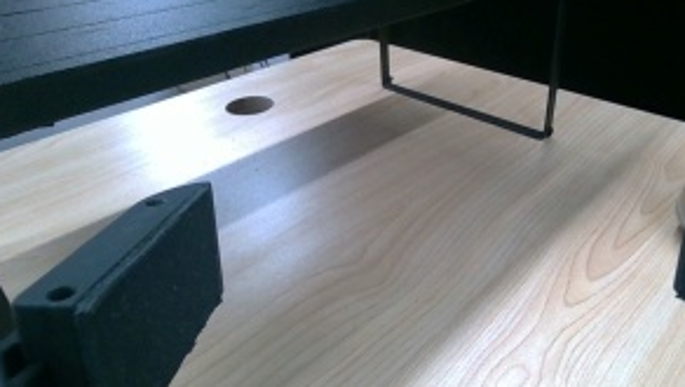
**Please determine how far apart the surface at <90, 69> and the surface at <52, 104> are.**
1.5 cm

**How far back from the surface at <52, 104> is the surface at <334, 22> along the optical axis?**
6.1 cm

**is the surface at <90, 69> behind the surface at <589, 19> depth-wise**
No

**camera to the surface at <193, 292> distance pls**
9.1 cm

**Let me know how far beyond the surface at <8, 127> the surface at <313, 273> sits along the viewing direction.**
14.4 cm

